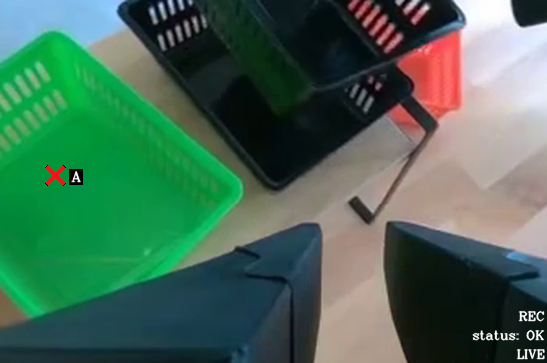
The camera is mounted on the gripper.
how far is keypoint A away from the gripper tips About 10.6 in
